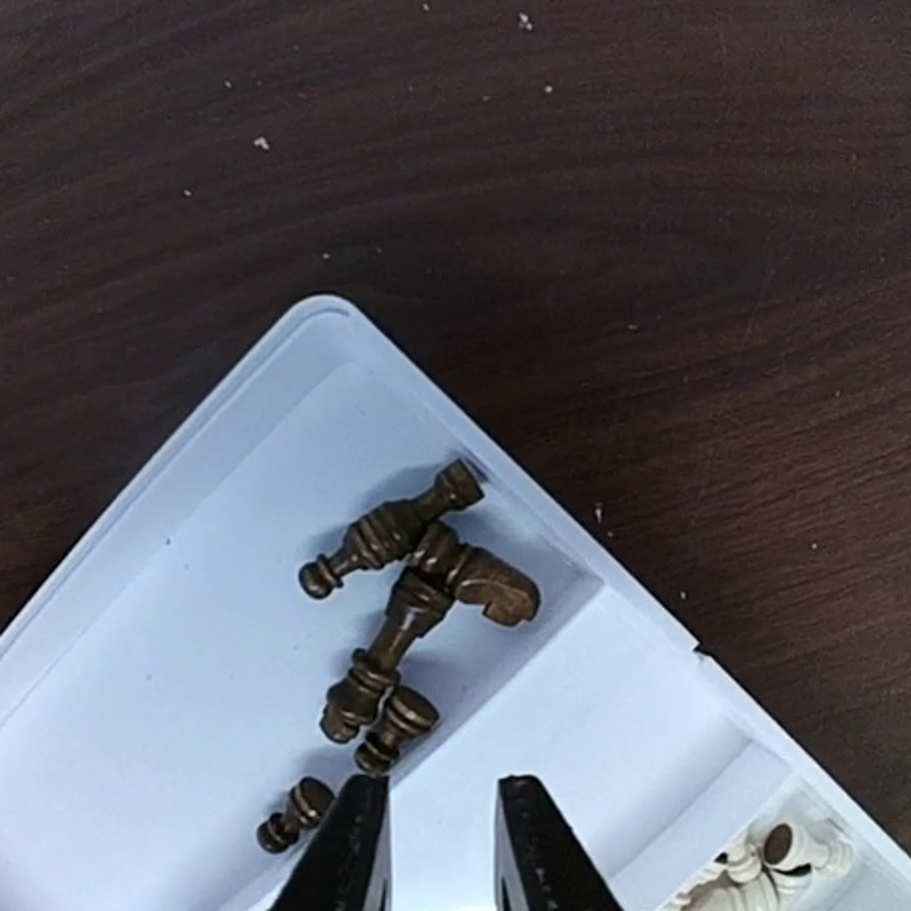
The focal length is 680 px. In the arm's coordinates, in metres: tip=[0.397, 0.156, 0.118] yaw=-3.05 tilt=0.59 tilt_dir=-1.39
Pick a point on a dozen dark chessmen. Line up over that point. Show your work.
Dozen dark chessmen: at (450, 570)
Spot straight below the gripper: (460, 701)
Offset right in the image ≈ -0.002 m
Offset up in the image ≈ 0.035 m
Image right, in the arm's axes = (cos(yaw), sin(yaw)) = (cos(-3.05), sin(-3.05)) = (-0.996, -0.091)
Image up, in the arm's axes = (-sin(yaw), cos(yaw)) = (0.091, -0.996)
Move = offset right × image right + offset up × image up = -0.002 × (-0.996, -0.091) + 0.035 × (0.091, -0.996) = (0.005, -0.035) m
Target = tip + move = (0.397, 0.156) + (0.005, -0.035) = (0.402, 0.121) m
Distance to move = √(0.005² + (-0.035)²) = 0.035 m
Lined up before moving (within 0.02 m)? 0.035 ≥ 0.02, so no
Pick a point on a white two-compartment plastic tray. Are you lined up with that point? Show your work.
White two-compartment plastic tray: at (93, 785)
Spot straight below the gripper: (460, 701)
Offset right in the image ≈ -0.124 m
Offset up in the image ≈ -0.041 m
Image right, in the arm's axes = (cos(yaw), sin(yaw)) = (cos(-3.05), sin(-3.05)) = (-0.996, -0.091)
Image up, in the arm's axes = (-sin(yaw), cos(yaw)) = (0.091, -0.996)
Move = offset right × image right + offset up × image up = -0.124 × (-0.996, -0.091) + (-0.041) × (0.091, -0.996) = (0.120, 0.052) m
Target = tip + move = (0.397, 0.156) + (0.120, 0.052) = (0.517, 0.208) m
Distance to move = √(0.120² + 0.052²) = 0.131 m
Lined up (within 0.02 m)? 0.131 ≥ 0.02, so no
